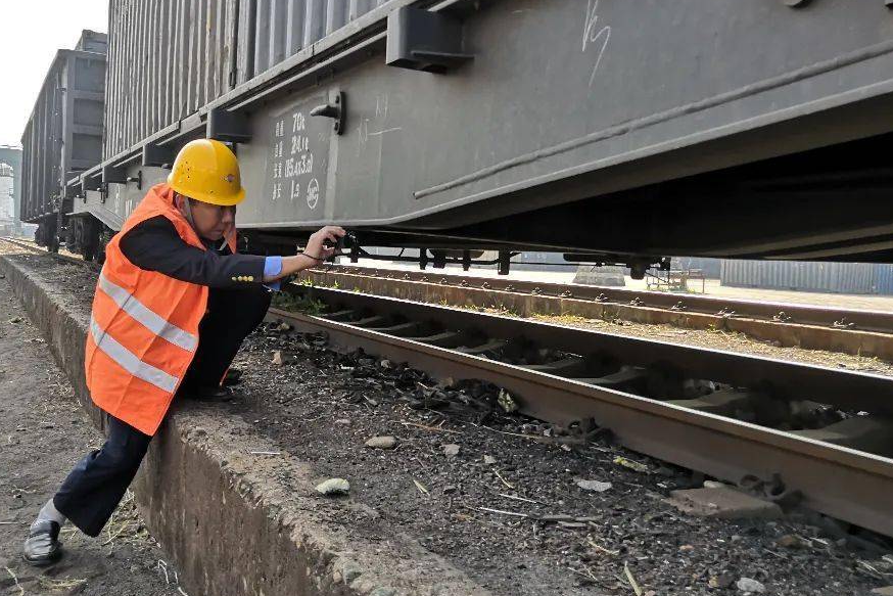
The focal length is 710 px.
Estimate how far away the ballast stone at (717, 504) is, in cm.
218.4
